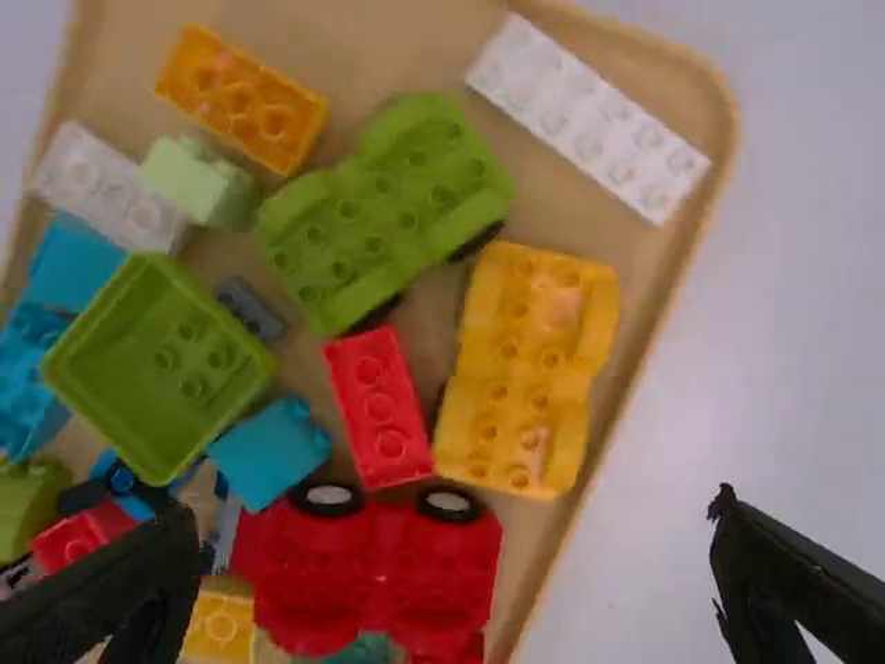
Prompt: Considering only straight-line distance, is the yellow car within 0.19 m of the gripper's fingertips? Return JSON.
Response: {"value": true}

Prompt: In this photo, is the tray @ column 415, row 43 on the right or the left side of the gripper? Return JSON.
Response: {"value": "left"}

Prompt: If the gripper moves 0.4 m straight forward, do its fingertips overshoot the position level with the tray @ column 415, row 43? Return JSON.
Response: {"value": true}

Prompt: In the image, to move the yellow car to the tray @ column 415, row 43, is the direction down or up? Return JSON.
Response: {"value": "up"}

